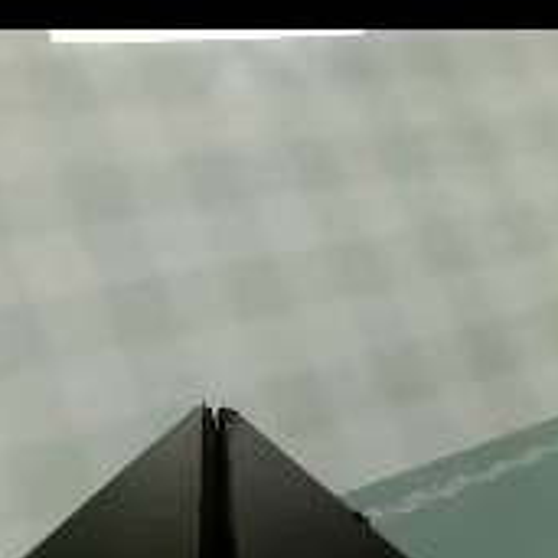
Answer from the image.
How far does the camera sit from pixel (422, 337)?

51.9 cm.

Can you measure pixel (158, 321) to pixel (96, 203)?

7.9 cm.

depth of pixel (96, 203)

45.6 cm.

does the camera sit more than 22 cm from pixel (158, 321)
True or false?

True.

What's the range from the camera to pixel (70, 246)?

44.0 cm.

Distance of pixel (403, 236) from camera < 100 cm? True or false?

True.

